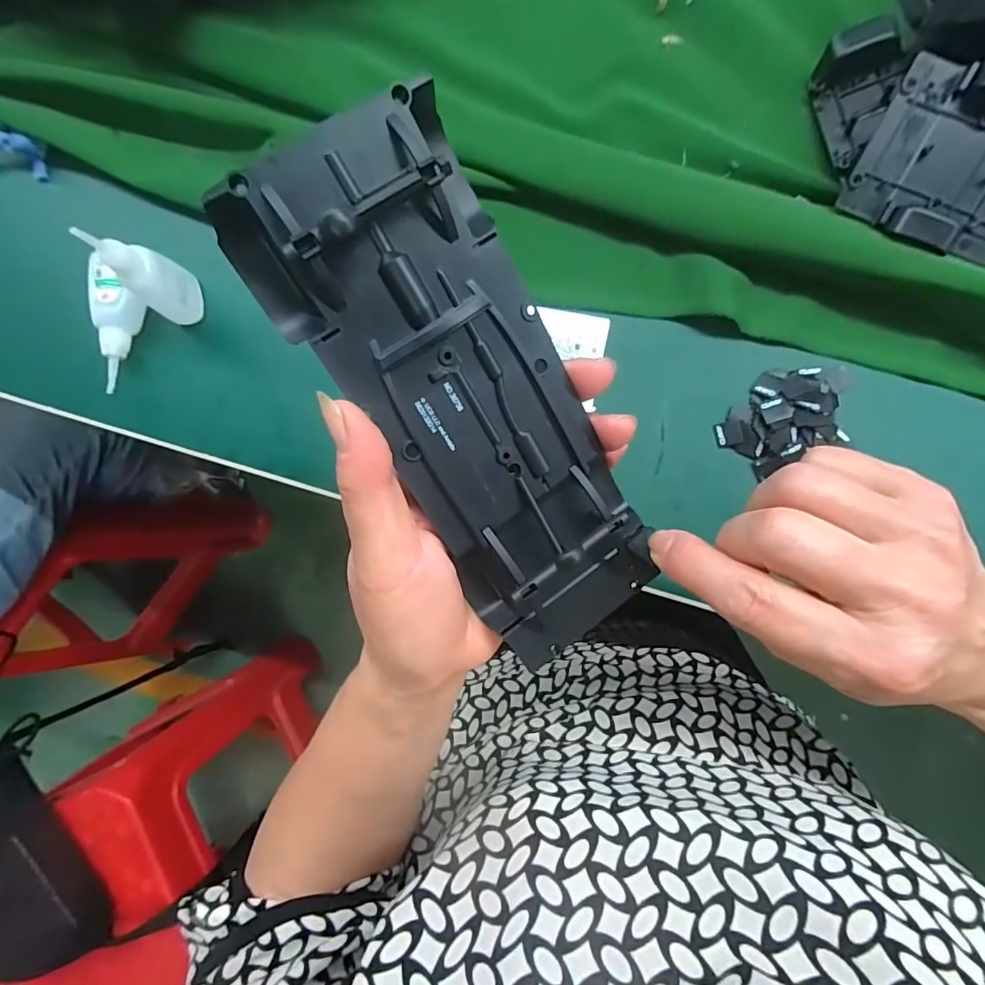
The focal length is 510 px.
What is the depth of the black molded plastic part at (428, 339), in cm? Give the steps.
Edges: (315, 124), (575, 643)
Real size ≈ 20.1 cm
Apparent size = √((575 - 315)² + (643 - 124)²) = 580 px
Distance = focal length × real size / apparent size = 510 × 20.1 / 580 = 17.7 cm
